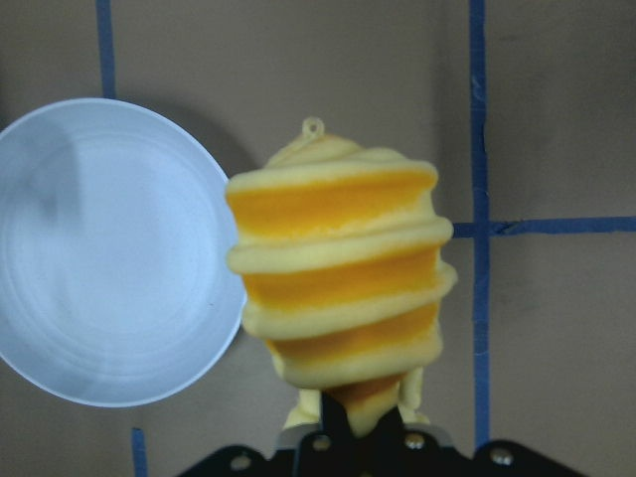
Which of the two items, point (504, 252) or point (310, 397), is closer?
point (310, 397)

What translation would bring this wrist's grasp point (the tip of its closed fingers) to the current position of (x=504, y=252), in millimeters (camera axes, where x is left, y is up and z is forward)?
(-110, 48, 146)

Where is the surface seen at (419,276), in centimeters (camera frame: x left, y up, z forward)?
(-2.7, -1.0, 12.5)

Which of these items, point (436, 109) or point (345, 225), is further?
point (436, 109)

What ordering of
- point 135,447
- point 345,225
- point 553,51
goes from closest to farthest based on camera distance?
point 345,225 < point 553,51 < point 135,447

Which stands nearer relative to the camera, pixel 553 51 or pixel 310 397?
pixel 310 397

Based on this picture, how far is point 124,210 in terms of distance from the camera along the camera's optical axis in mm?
320

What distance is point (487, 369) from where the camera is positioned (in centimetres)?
31.6

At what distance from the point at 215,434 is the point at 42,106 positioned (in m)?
0.262

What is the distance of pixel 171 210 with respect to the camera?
317 millimetres

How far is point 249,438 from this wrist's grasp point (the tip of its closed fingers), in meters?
0.206

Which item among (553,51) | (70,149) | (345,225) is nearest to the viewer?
(345,225)

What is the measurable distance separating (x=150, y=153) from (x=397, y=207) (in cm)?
23.9

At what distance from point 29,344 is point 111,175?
13.2 centimetres

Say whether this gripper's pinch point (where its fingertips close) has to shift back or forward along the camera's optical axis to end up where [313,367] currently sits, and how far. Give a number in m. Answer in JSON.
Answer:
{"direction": "back", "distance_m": 0.037}

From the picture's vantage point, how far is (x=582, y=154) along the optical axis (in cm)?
29.6

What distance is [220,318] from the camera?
0.313 metres

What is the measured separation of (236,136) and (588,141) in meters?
0.229

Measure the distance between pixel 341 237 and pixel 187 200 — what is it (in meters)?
0.221

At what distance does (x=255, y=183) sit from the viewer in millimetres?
118

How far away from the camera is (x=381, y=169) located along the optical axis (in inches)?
4.62

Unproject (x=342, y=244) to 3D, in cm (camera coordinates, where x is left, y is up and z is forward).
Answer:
(-0.6, -0.2, 11.6)

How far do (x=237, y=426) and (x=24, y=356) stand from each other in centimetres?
15.4

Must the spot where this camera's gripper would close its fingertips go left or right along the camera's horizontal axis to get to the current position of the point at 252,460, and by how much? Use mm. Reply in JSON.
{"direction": "left", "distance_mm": 27}

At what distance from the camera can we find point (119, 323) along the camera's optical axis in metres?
0.332

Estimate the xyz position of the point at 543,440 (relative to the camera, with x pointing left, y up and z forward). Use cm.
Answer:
(-15.5, -14.0, 31.9)

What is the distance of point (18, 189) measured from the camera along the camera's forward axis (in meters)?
0.316
